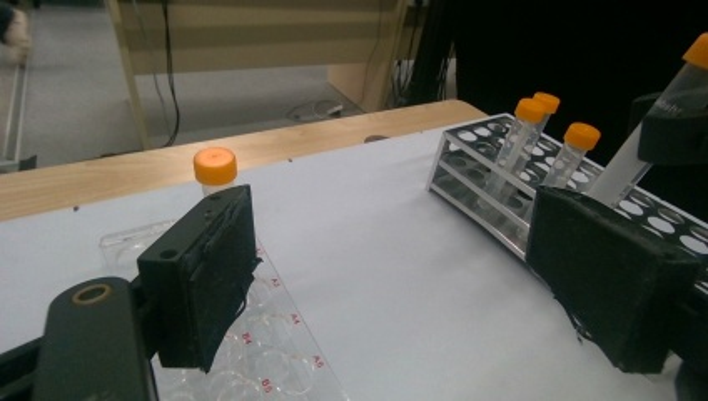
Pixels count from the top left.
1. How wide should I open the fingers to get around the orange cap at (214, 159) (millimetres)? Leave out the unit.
20
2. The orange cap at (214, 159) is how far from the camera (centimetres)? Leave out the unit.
18.5
